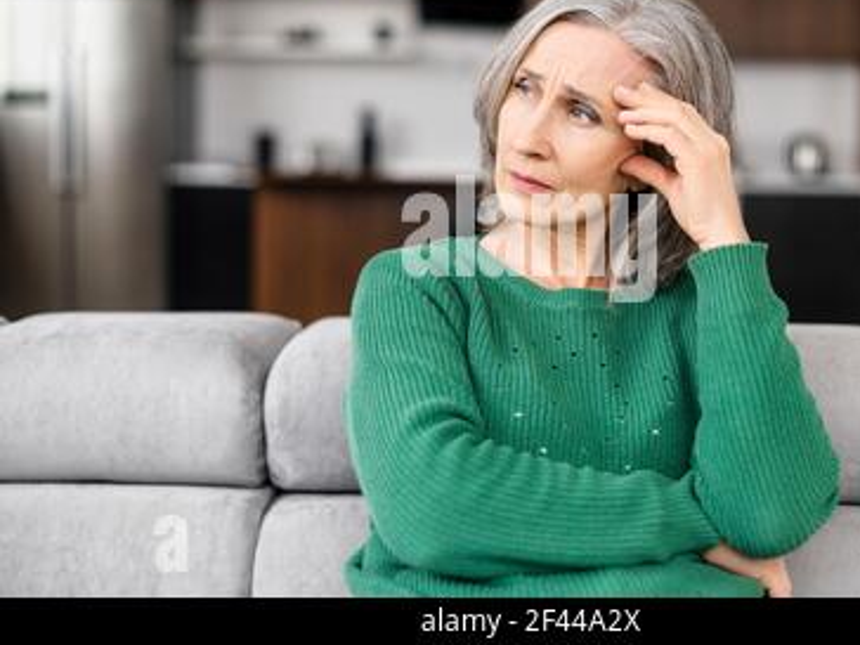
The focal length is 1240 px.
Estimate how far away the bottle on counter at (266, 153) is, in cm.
503.1
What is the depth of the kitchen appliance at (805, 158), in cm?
492.2
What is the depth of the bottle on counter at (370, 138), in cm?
507.0
